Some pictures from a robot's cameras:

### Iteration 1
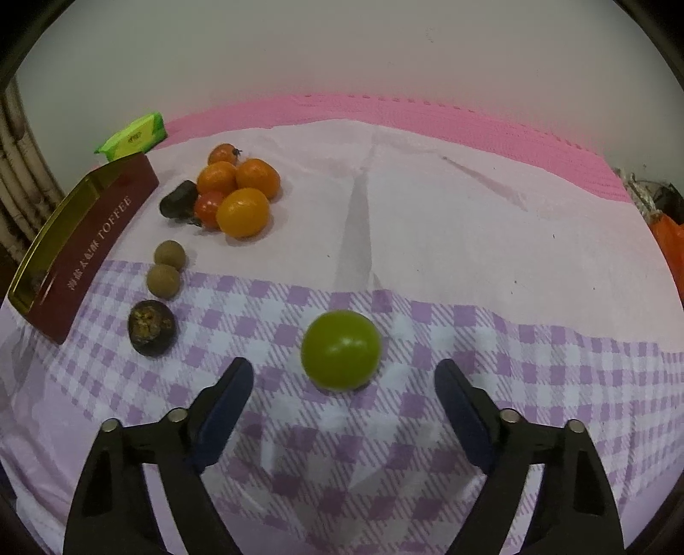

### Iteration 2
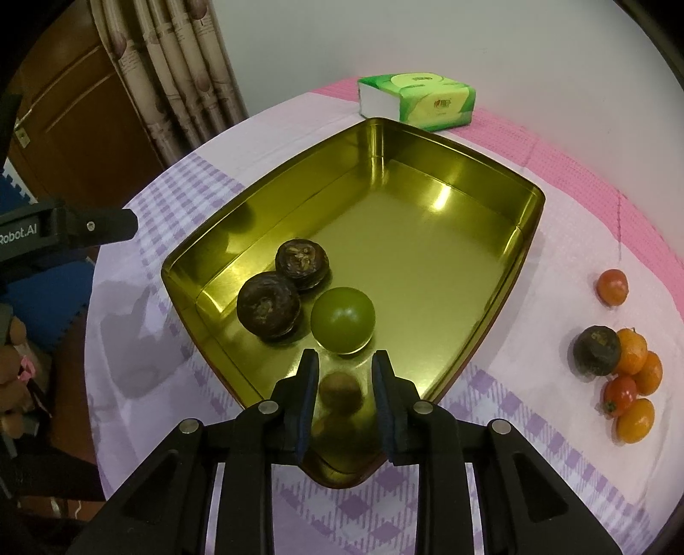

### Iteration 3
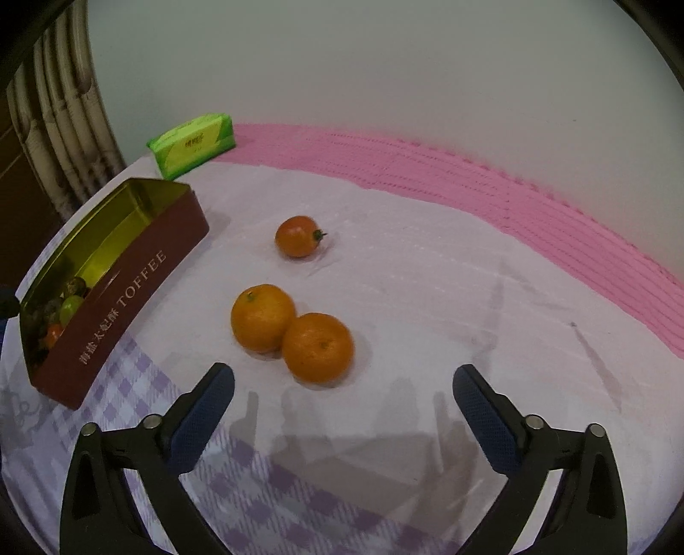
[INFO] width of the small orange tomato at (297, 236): 3.5 cm
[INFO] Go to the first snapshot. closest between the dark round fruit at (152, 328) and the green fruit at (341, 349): the green fruit
